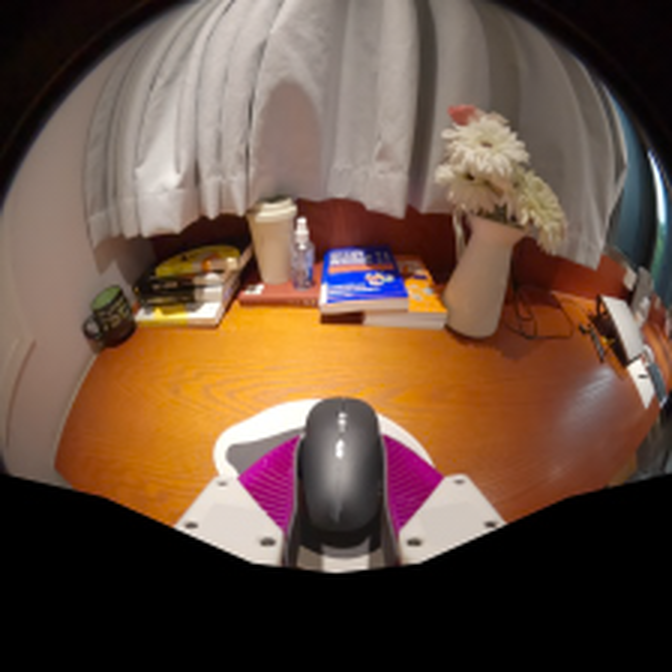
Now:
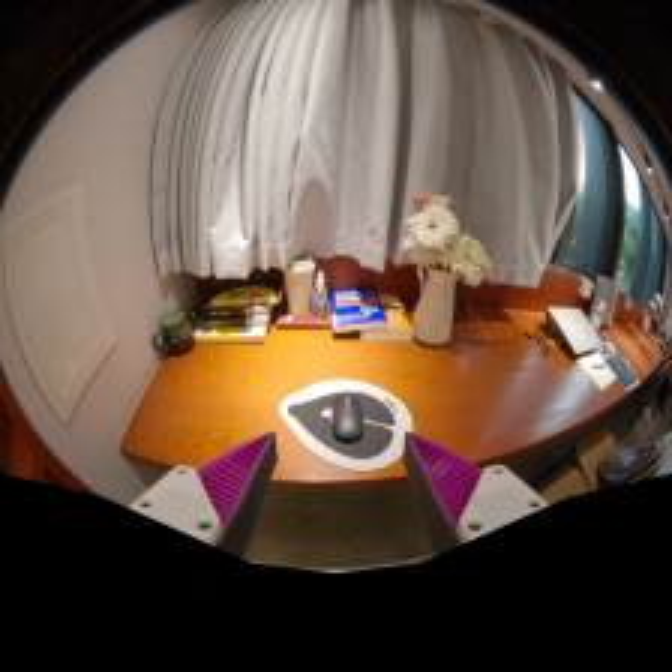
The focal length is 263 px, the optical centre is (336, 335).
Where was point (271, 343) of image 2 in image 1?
[228, 328]
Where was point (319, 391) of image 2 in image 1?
[284, 420]
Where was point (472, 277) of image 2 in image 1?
[550, 237]
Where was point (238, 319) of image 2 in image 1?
[185, 293]
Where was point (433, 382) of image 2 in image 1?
[476, 405]
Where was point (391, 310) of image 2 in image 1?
[413, 281]
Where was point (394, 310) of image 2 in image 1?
[417, 281]
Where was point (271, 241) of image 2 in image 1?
[220, 173]
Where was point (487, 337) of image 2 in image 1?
[541, 329]
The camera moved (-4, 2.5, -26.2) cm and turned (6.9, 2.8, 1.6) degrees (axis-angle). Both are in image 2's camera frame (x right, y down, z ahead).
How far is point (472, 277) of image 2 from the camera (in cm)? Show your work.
In image 1: (550, 237)
Lens distortion: too large to triangulate
Estimated depth ~ 52.5 cm
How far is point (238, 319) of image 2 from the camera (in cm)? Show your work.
In image 1: (185, 293)
Lens distortion: too large to triangulate
Estimated depth ~ 69.3 cm
